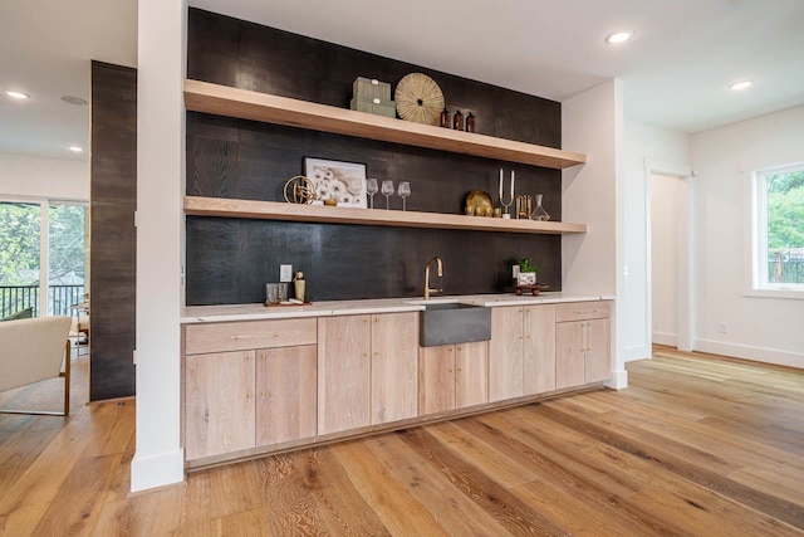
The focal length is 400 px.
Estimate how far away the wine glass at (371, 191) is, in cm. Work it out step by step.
Edges: (372, 178), (372, 208)
Real size ~ 22.8 cm
Apparent size = 208 - 178 = 30 px
Distance = focal length * real size / apparent size = 400 * 22.8 / 30 = 304.0 cm
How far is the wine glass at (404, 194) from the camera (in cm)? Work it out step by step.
Edges: (404, 181), (404, 211)
Real size ~ 22.7 cm
Apparent size = 211 - 181 = 30 px
Distance = focal length * real size / apparent size = 400 * 22.7 / 30 = 302.7 cm
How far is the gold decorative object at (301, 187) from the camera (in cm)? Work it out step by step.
Edges: (282, 190), (315, 190)
Real size ~ 23.3 cm
Apparent size = 315 - 282 = 33 px
Distance = focal length * real size / apparent size = 400 * 23.3 / 33 = 282.4 cm
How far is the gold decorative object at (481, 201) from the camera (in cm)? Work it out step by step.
Edges: (464, 203), (492, 203)
Real size ~ 24.7 cm
Apparent size = 492 - 464 = 28 px
Distance = focal length * real size / apparent size = 400 * 24.7 / 28 = 352.9 cm
